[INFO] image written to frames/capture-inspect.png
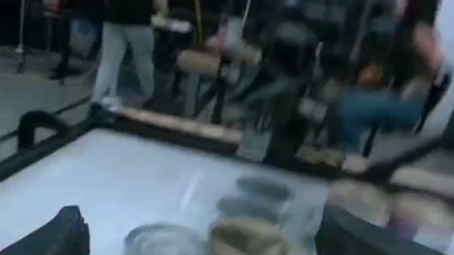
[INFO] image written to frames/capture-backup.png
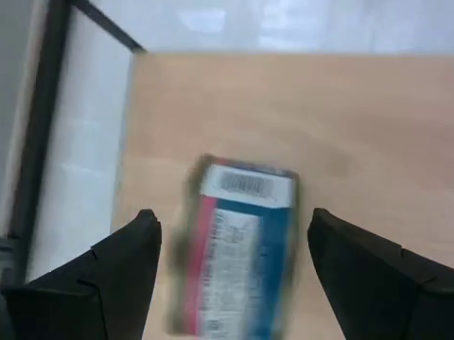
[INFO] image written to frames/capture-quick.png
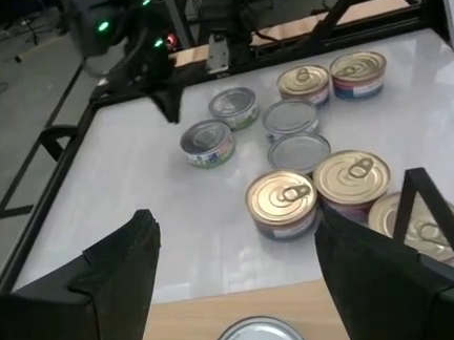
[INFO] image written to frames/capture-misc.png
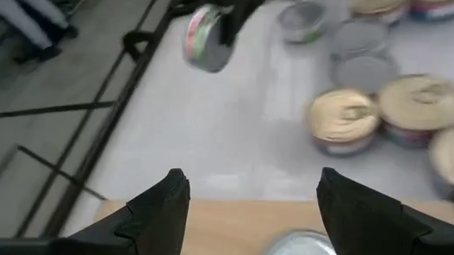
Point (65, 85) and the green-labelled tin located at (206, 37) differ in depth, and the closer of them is the green-labelled tin located at (206, 37).
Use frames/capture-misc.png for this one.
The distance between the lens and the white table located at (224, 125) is 46.4 cm.
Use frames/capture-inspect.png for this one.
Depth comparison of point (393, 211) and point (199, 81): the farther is point (199, 81).
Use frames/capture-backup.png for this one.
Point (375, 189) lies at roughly 18.1 cm from the camera.
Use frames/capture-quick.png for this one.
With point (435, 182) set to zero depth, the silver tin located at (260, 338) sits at -14.6 cm.
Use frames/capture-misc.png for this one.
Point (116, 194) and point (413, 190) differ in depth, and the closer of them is point (413, 190).
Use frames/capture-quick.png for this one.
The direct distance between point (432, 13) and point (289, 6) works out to 230.8 cm.
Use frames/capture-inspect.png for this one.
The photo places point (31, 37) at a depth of 412.7 cm.
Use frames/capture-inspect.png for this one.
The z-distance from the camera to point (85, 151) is 65.6 cm.
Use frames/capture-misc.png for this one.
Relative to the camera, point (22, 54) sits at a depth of 335.1 cm.
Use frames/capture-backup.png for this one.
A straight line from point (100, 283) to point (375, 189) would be 16.6 cm long.
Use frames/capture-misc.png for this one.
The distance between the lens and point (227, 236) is 30.4 cm.
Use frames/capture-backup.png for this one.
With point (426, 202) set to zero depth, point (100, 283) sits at -11.9 cm.
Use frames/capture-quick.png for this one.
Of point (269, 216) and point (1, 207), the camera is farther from point (1, 207).
